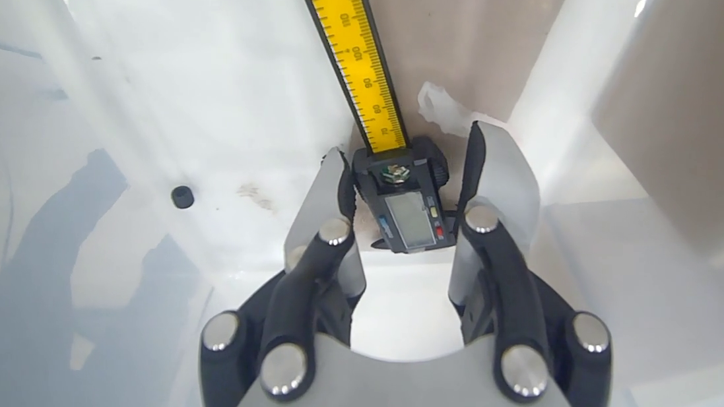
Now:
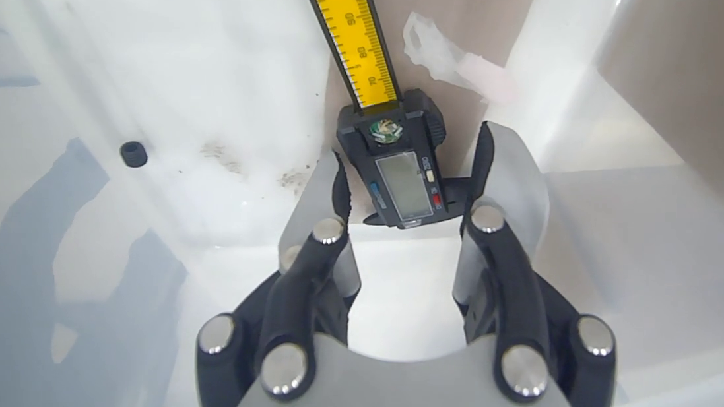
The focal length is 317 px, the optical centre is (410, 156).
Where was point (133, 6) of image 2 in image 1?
[187, 80]
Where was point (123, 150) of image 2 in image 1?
[173, 194]
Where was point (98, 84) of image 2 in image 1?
[151, 140]
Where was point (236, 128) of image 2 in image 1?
[269, 173]
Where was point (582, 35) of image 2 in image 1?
[577, 94]
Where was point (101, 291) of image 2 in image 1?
[147, 315]
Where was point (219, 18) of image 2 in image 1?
[260, 89]
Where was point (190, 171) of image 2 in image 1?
[226, 208]
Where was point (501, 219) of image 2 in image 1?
moved
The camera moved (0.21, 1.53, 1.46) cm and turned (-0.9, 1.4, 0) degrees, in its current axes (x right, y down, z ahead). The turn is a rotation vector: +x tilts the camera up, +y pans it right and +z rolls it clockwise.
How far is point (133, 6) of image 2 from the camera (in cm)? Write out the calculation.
Match in image 1: (187, 80)
Lens distortion: too large to triangulate
Depth ≈ 8.2 cm
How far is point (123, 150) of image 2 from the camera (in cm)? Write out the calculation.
Match in image 1: (173, 194)
Lens distortion: too large to triangulate
Depth ≈ 11.0 cm
